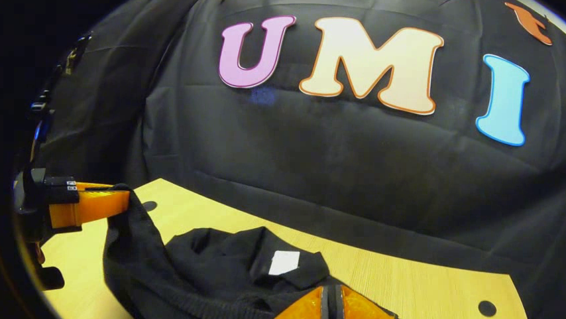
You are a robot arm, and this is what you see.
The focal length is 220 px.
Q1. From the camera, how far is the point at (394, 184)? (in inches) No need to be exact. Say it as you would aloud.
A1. Twenty inches

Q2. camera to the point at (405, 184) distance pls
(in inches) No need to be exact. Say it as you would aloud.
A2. Twenty inches

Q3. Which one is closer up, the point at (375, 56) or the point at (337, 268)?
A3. The point at (337, 268)

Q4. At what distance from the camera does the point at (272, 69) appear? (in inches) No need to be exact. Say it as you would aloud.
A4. Twenty-four inches

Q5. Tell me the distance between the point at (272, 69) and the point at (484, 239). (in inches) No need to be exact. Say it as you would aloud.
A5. Thirty-four inches

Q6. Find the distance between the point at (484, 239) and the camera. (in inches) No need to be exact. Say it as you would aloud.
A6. Sixteen inches

